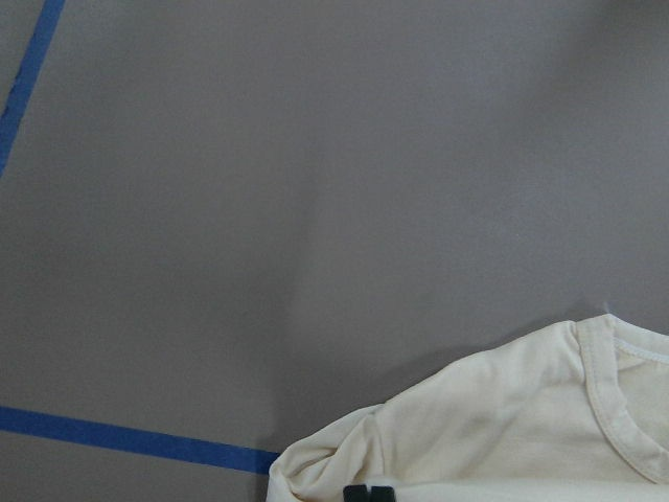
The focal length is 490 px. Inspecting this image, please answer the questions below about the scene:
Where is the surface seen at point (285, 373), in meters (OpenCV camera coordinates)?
(-0.023, 0.057, 0.232)

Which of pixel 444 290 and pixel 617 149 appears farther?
pixel 617 149

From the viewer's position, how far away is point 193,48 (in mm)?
263

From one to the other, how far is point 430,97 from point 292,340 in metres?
0.156

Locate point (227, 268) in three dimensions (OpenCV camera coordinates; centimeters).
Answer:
(-5.3, 0.7, 23.9)

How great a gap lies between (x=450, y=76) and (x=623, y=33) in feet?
0.405

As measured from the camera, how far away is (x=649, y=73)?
0.301 metres

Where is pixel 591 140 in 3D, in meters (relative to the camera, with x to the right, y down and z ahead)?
(0.149, -0.066, 0.283)

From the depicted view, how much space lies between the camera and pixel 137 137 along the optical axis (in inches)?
9.76

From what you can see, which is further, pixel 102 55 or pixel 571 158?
pixel 571 158

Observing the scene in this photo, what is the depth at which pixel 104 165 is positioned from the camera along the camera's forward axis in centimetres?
24.2

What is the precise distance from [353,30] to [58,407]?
24.6 cm

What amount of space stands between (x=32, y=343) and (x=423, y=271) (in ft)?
0.619

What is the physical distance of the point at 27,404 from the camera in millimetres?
214

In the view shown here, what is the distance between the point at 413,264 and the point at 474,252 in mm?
34

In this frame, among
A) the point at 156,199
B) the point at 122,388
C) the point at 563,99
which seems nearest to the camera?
the point at 122,388

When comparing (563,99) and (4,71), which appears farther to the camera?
(563,99)

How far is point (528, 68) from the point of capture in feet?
0.949

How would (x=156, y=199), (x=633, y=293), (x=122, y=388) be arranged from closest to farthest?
(x=122, y=388) → (x=156, y=199) → (x=633, y=293)

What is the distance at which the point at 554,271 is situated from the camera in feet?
0.861

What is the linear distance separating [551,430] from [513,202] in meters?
0.120

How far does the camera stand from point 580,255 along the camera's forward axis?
0.267 m

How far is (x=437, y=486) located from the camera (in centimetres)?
22.0
